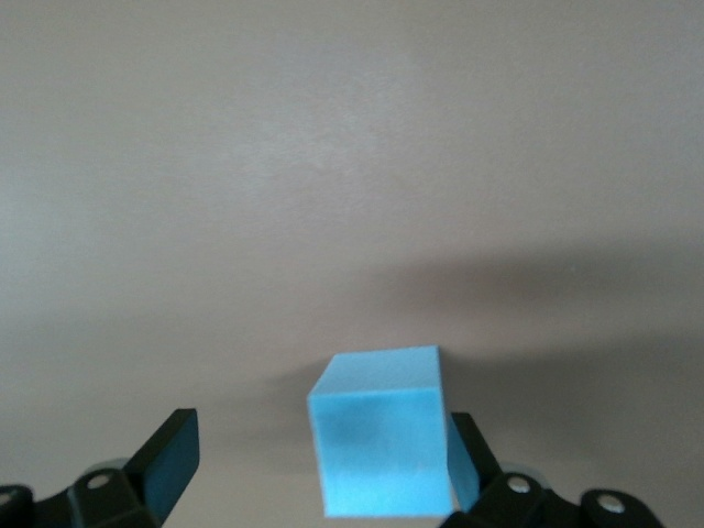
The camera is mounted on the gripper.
Prompt: Estimate the vertical offset, in the gripper frame, from the end-effector axis to the block at (381,446). Give it in inches. Answer in a sentence.
Response: On the wrist cam picture, the block at (381,446) is away from where the fingers aim, vertically, by 0.7in down.

Prompt: To center the gripper on the block at (381,446), go left or right? Answer in a sentence.
Response: Relative to the gripper, the block at (381,446) is on the right.

Prompt: Approach-axis distance from fingertips to the block at (381,446), please. Give it in inches. Answer in a sentence.
Response: The forward offset of the block at (381,446) from the gripper's fingertips along the gripper's axis is 0.6in.

